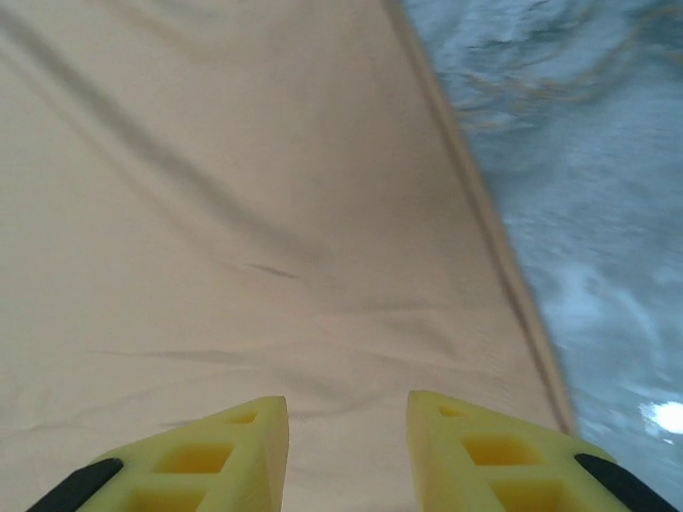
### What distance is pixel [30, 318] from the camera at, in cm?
21.6 centimetres

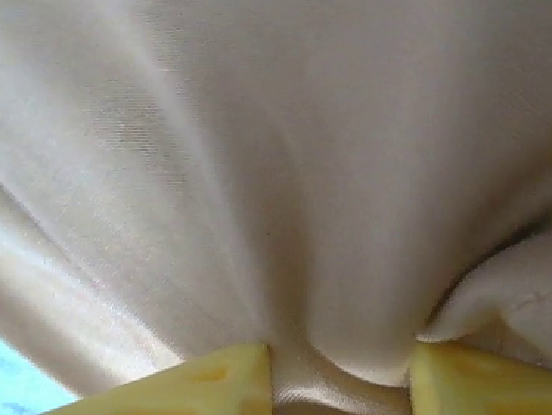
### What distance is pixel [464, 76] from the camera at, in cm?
6.3 centimetres

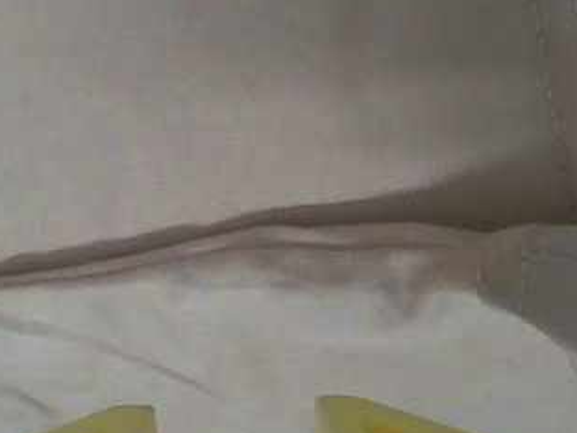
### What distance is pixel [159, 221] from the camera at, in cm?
15.0 centimetres

